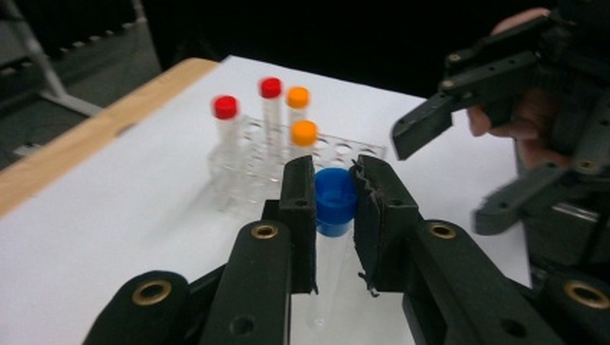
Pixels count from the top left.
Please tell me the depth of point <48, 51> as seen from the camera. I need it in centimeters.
180.2
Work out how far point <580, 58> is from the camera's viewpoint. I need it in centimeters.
15.4
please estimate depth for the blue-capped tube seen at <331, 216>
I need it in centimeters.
9.1
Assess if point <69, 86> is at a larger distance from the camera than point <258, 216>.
yes
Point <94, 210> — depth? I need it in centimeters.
32.3
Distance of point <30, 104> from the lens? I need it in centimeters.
149.9
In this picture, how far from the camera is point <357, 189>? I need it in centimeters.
9.3
